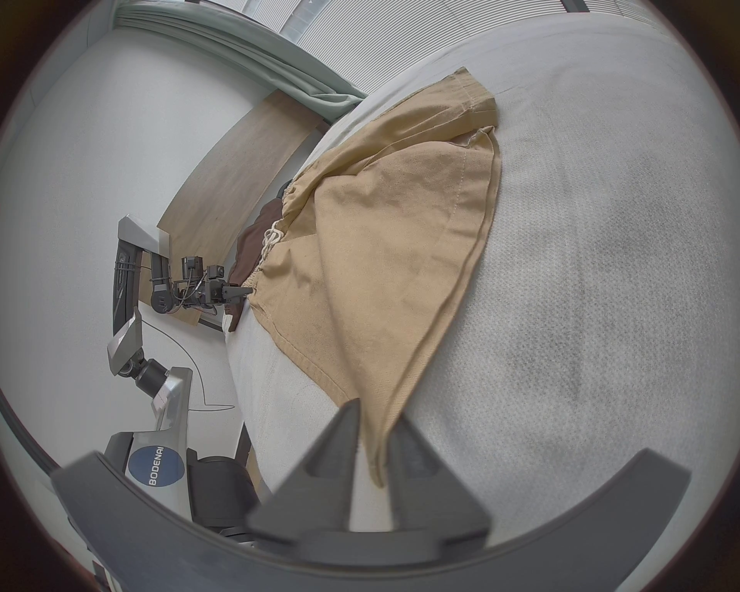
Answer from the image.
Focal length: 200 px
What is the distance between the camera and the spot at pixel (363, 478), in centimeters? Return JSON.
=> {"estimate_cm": 9}
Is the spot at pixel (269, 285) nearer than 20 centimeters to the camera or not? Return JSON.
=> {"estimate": false}
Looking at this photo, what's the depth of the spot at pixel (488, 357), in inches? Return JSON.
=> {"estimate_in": 3}
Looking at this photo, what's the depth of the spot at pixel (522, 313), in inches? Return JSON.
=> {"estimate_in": 3}
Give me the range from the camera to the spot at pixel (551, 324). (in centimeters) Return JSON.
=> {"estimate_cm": 6}
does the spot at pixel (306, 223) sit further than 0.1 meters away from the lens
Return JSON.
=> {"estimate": true}
